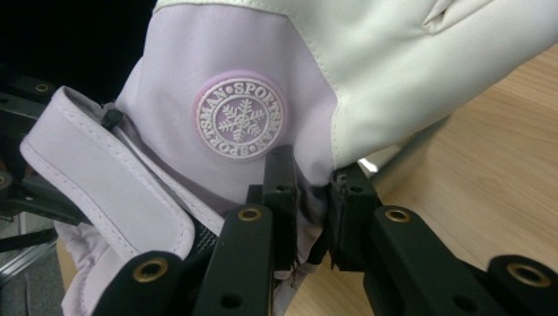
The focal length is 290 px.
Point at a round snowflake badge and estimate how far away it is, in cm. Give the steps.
Pixel: (241, 108)
Edge pixels: (196, 117), (283, 117)
Size in the image = 283 - 196 = 87 px
True size ≈ 2.9 cm
Distance = focal length · true size / size in the image = 290 · 2.9 / 87 = 9.7 cm
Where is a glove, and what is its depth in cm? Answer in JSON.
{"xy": [323, 75], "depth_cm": 9.1}
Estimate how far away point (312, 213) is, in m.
0.096
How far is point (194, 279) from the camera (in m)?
0.061
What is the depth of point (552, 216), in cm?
23.5
